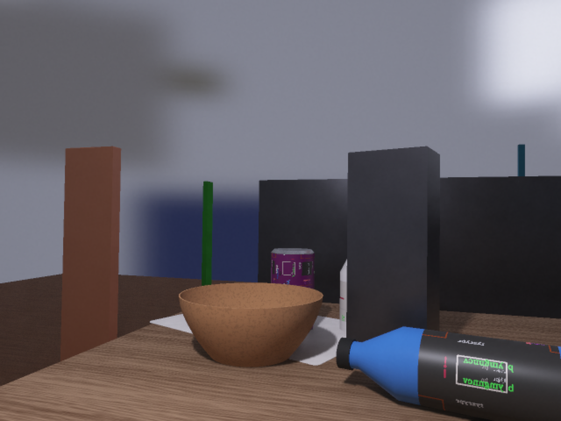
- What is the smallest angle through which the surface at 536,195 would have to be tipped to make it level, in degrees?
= 90
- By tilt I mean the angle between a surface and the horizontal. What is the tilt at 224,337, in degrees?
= 62
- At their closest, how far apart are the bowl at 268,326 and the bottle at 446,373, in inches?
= 2.1
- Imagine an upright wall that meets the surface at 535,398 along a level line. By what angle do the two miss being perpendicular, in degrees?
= 89
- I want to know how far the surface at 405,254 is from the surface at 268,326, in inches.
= 7.0
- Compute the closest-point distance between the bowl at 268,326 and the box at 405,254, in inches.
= 1.2
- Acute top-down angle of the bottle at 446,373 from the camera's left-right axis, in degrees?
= 28
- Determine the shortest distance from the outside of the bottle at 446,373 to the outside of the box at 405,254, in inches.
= 2.1
